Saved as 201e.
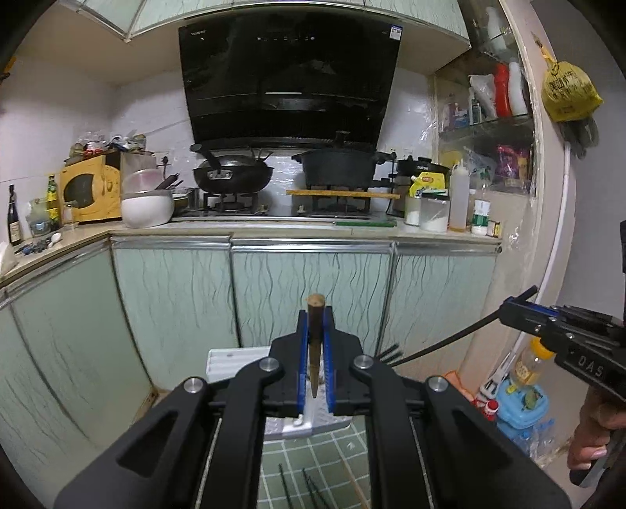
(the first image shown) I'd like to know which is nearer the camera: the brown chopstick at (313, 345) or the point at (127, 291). the brown chopstick at (313, 345)
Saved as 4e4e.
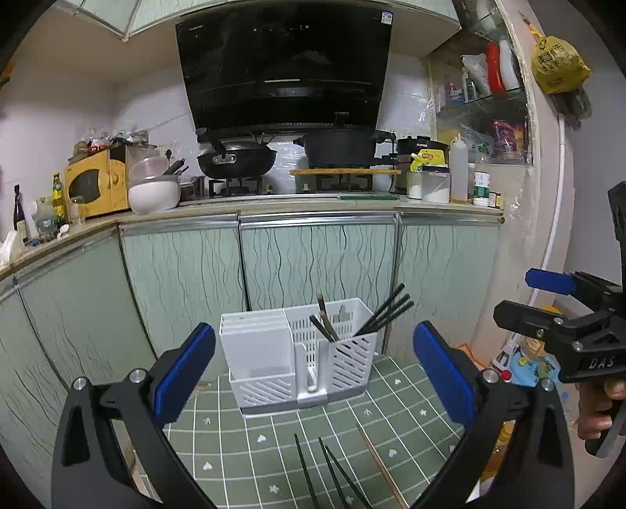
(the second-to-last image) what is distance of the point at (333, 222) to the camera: approx. 0.702m
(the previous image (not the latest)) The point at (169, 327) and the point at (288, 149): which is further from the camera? the point at (288, 149)
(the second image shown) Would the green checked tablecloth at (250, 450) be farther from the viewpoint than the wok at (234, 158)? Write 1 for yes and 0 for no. 0
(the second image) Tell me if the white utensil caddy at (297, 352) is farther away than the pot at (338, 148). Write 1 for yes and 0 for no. 0
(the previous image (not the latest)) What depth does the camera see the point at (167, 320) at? approx. 0.683m
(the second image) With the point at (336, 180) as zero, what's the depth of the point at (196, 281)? approx. -0.257m
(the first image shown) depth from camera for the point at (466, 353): approx. 0.804m
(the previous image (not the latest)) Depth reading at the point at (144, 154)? approx. 0.857m
